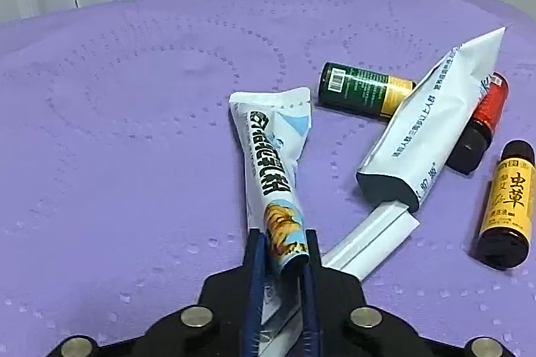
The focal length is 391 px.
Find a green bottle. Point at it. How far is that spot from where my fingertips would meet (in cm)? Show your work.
Where the fingertips would meet: at (284, 249), depth ≈ 13.1 cm
Green bottle: at (362, 90), depth ≈ 20.9 cm
Ahead = object depth - fingertip depth = 20.9 - 13.1 = 7.8 cm
Right of the fingertips ≈ 4.2 cm
Down from the fingertips ≈ -6.6 cm
Distance = sqrt(ahead^2 + right^2 + down^2) = sqrt(7.8^2 + 4.2^2 + (-6.6)^2) = 11.0 cm
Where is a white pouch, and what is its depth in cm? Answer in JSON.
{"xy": [428, 119], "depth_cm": 16.7}
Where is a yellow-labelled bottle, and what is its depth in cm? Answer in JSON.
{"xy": [510, 207], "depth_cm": 14.5}
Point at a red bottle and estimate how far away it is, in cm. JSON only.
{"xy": [485, 119], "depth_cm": 18.8}
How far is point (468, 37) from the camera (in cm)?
29.7
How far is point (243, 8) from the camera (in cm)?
31.9
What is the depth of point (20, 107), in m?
0.220
